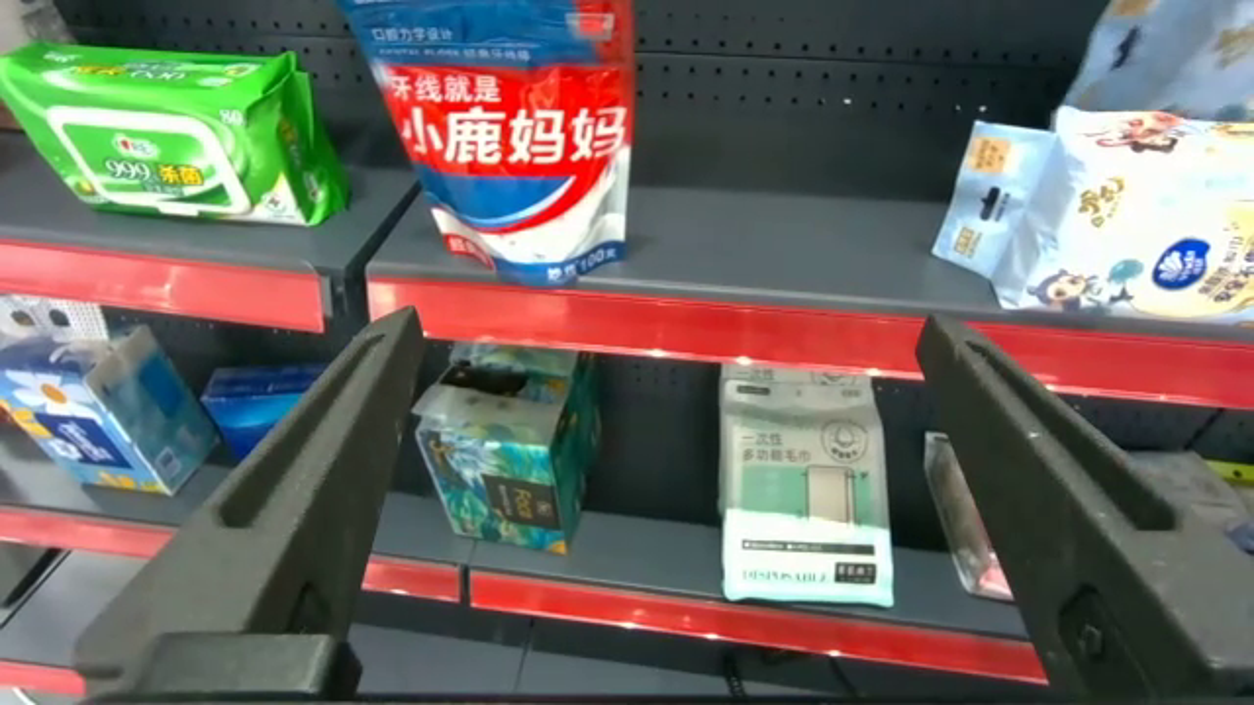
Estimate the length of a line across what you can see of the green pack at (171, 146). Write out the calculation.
Actual size ≈ 11.1 cm
Opposite edges: (169, 215), (176, 54)
Size in the image = √((176 − 169)² + (215 − 54)²) = 161 px
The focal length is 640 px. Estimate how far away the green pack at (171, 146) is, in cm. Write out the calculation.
Distance from the camera = focal length × actual size ÷ size in the image = 640 × 11.1 ÷ 161 = 44.1 cm
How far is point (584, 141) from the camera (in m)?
0.373
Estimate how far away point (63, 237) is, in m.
0.477
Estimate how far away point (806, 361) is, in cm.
41.8
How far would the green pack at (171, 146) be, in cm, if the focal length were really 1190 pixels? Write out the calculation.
Distance from the camera = focal length × actual size ÷ size in the image = 1190 × 11.1 ÷ 161 = 82.0 cm
